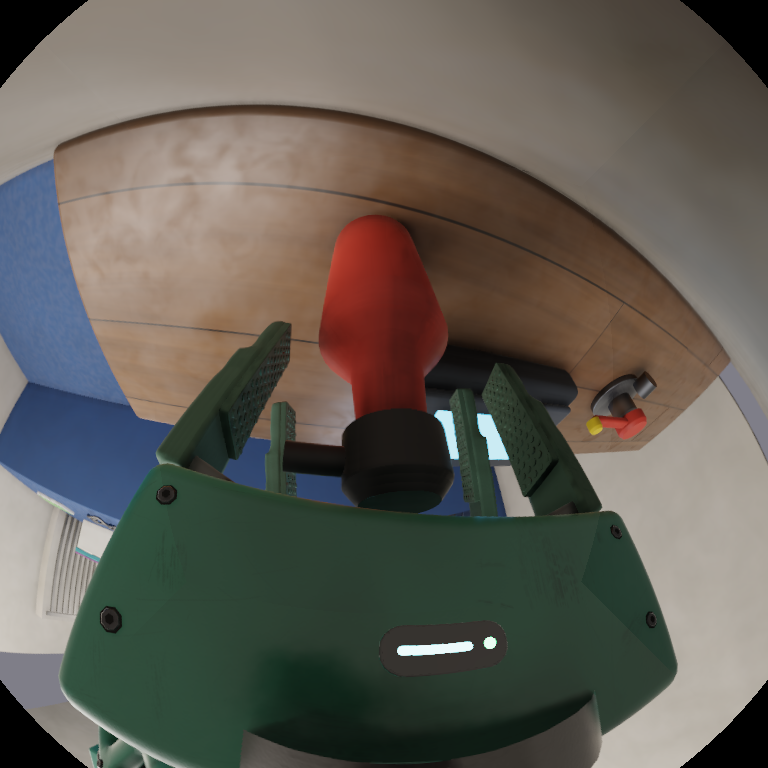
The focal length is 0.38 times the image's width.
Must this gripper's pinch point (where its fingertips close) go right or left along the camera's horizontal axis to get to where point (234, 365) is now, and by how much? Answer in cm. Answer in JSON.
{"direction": "left", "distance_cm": 5.8}

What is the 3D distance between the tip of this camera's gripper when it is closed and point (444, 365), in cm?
11.5

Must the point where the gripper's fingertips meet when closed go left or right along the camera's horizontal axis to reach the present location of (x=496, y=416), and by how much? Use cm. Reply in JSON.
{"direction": "right", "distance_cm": 5.0}

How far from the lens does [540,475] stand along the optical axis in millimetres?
92

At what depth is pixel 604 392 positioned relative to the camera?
0.357 metres

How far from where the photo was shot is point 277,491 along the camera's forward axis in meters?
0.150

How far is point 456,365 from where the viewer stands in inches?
10.01

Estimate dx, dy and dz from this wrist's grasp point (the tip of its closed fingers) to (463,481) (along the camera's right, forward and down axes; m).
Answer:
(0.045, 0.026, 0.073)

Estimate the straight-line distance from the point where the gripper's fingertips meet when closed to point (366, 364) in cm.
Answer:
4.0

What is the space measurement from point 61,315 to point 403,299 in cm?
195.1

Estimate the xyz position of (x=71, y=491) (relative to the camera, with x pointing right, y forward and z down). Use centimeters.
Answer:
(-187.1, 93.1, 64.4)

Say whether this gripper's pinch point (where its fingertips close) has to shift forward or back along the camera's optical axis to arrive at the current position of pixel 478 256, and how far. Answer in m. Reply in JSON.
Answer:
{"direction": "forward", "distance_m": 0.066}

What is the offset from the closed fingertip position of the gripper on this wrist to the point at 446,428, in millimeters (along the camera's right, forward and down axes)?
(58, 142, 56)

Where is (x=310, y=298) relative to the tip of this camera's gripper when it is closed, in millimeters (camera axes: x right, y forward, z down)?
(-67, 88, -60)

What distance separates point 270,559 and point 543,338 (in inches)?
12.61

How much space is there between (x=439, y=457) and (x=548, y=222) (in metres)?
0.220

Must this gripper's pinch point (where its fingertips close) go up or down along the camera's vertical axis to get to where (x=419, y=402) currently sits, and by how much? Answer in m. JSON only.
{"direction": "down", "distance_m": 0.018}

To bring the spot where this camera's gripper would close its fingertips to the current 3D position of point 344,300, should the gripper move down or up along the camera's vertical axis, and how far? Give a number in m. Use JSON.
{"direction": "up", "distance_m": 0.022}

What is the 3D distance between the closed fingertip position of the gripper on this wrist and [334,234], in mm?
117

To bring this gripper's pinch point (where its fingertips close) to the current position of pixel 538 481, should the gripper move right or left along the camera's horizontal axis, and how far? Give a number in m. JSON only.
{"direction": "right", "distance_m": 0.052}
